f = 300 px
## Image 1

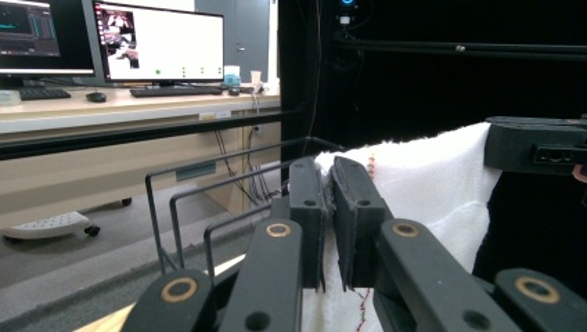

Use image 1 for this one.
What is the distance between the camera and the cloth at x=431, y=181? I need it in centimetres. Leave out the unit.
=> 15
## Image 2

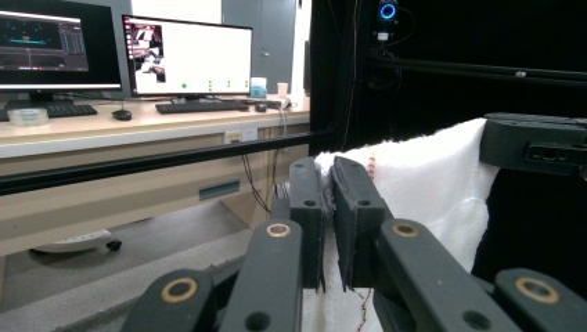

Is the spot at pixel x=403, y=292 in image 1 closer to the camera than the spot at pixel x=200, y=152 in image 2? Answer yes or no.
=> Yes.
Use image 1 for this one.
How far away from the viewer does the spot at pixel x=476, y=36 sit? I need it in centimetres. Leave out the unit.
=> 100
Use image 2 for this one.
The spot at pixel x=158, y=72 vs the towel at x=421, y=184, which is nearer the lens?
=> towel at x=421, y=184
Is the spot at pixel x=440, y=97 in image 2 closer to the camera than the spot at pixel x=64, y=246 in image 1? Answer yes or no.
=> Yes.
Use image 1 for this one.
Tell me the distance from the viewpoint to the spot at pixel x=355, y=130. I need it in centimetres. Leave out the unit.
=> 148
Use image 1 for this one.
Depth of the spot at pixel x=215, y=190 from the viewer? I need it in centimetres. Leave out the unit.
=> 197
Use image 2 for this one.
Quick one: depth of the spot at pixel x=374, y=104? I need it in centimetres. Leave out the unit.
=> 137
